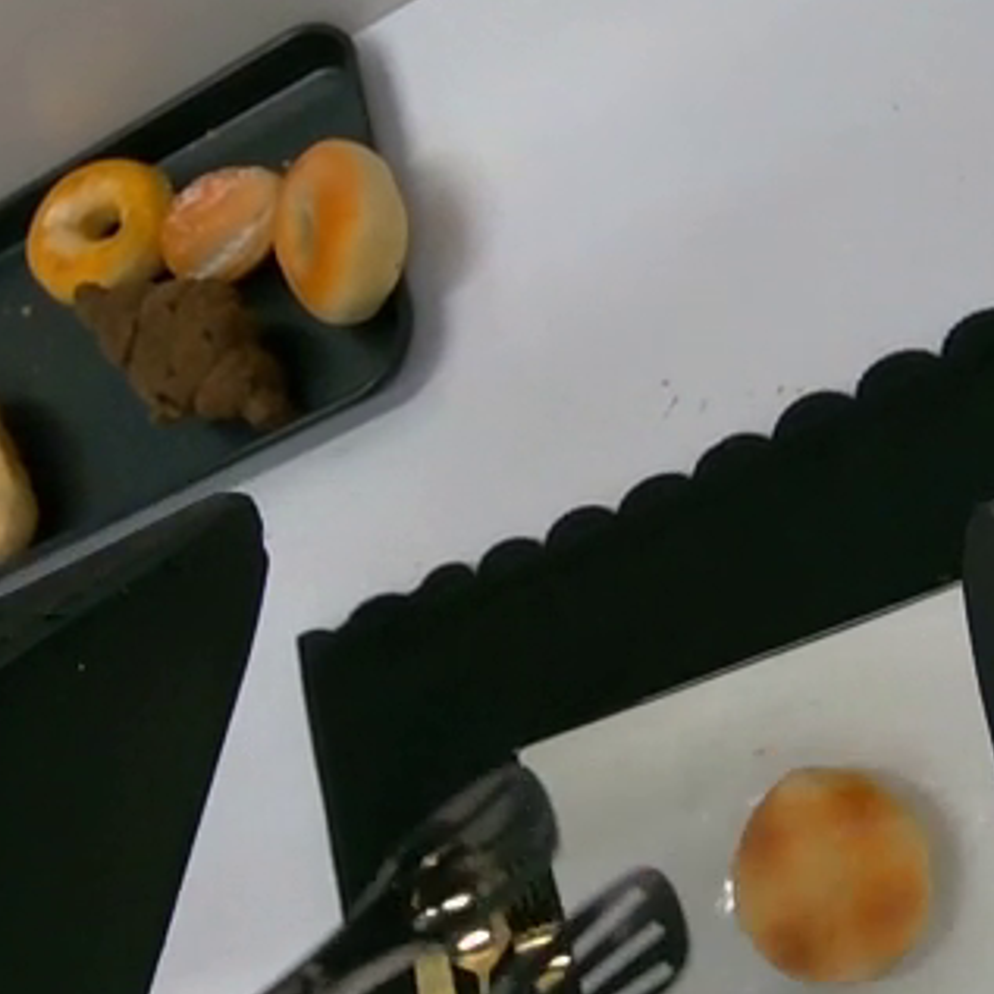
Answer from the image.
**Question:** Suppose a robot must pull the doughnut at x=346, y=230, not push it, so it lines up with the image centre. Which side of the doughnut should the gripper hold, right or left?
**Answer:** Right

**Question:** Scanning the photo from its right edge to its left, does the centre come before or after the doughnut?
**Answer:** Before

